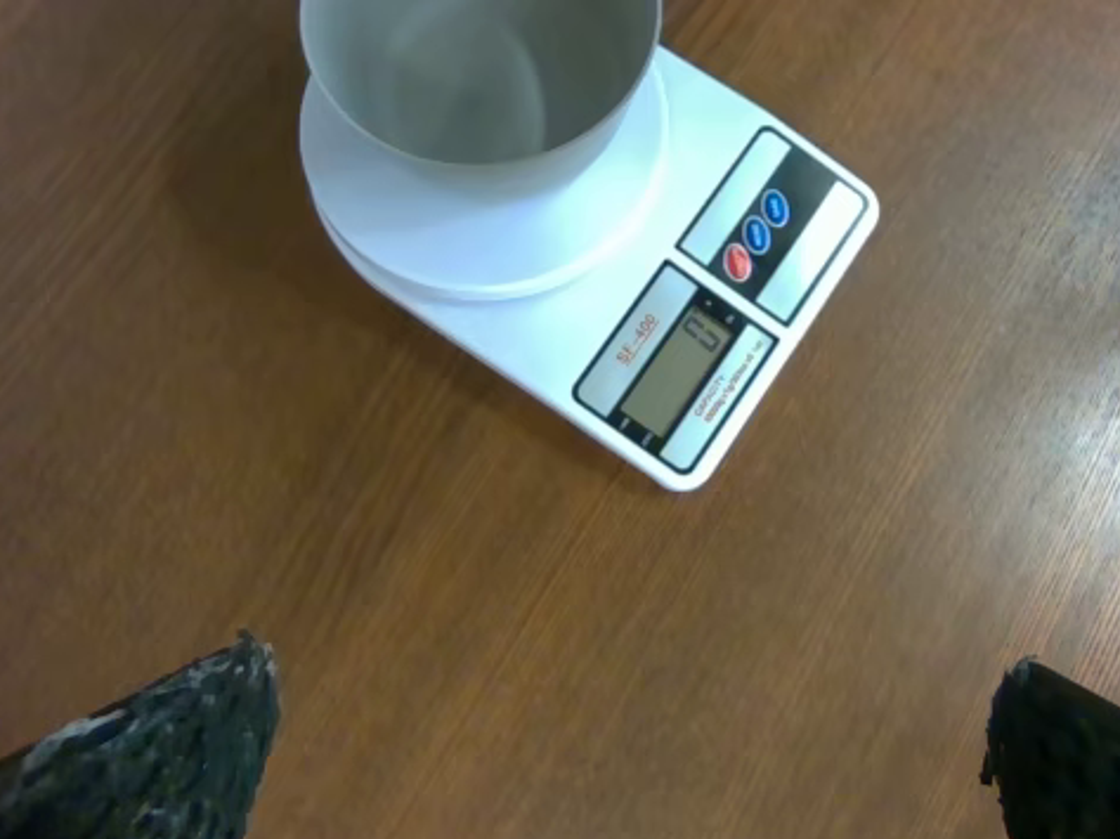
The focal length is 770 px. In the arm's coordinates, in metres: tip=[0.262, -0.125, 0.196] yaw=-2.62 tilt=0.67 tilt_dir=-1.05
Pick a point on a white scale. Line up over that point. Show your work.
White scale: at (627, 282)
Going straight down, the gripper lands at: (643, 629)
Gap right in the image ≈ -0.007 m
Gap up in the image ≈ 0.133 m
Image right, in the arm's axes = (cos(yaw), sin(yaw)) = (cos(-2.62), sin(-2.62)) = (-0.867, -0.498)
Image up, in the arm's axes = (-sin(yaw), cos(yaw)) = (0.498, -0.867)
Move = gap right * image right + gap up * image up = -0.007 * (-0.867, -0.498) + 0.133 * (0.498, -0.867) = (0.072, -0.112) m
Target = tip + move = (0.262, -0.125) + (0.072, -0.112) = (0.334, -0.237) m
Length of the move = sqrt(0.072^2 + (-0.112)^2) = 0.133 m
Already lined up (within 0.02 m)? 0.133 >= 0.02, so no
